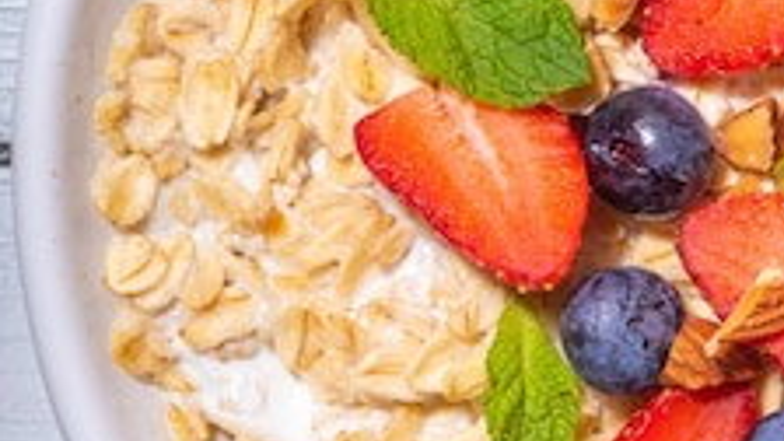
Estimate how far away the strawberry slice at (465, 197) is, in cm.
77.3
